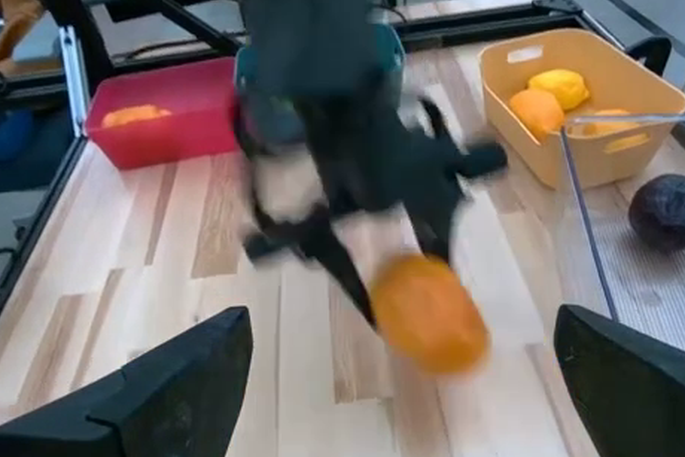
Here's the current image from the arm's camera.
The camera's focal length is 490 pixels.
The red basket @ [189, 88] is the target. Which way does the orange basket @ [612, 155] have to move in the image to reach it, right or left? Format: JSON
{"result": "left"}

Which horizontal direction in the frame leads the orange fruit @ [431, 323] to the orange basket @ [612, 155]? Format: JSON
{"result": "right"}

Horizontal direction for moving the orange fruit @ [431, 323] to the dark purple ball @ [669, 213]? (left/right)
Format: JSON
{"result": "right"}

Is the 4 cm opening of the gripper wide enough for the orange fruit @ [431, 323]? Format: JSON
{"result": false}

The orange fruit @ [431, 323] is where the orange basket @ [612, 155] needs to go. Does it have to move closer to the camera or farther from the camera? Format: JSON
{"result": "closer"}

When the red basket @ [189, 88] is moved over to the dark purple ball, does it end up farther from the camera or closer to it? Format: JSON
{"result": "closer"}

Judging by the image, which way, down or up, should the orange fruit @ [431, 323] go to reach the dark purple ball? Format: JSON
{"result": "up"}

